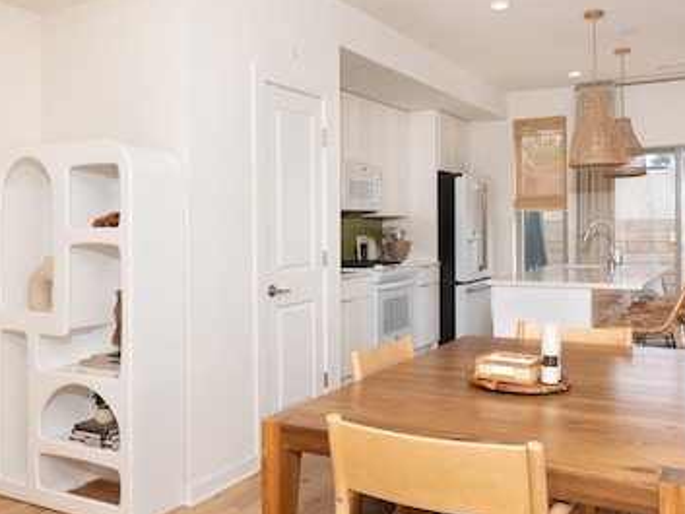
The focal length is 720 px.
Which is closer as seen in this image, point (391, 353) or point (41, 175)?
point (391, 353)

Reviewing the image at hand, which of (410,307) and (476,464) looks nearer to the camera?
(476,464)

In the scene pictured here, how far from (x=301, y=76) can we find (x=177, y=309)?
1.55 metres

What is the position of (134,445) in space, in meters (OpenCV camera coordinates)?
(-0.84, 0.76, 2.96)

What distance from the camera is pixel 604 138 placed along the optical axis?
14.5ft

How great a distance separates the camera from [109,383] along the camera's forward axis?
301cm

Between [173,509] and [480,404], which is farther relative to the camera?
[173,509]

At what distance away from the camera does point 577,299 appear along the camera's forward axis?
15.6ft

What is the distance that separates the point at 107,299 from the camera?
133 inches

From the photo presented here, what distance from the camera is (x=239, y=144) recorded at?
353 cm

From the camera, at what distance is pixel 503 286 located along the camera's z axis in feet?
16.1

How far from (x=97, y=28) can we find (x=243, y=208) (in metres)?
1.11

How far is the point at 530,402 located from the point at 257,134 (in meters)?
2.11

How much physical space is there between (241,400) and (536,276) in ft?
8.93

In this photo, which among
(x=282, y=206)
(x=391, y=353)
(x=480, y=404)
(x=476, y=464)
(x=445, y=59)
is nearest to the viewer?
(x=476, y=464)

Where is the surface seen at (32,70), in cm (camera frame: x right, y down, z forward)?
(-158, -95, 361)

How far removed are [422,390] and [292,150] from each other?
204cm

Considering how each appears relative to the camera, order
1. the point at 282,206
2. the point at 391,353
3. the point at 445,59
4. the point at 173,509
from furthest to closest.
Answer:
the point at 445,59
the point at 282,206
the point at 173,509
the point at 391,353

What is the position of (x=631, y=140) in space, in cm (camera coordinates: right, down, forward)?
(211, -85, 523)

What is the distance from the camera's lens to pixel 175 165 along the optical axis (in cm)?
315

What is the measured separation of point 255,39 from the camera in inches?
142

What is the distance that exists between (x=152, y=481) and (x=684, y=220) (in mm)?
5792

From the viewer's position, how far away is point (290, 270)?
154 inches
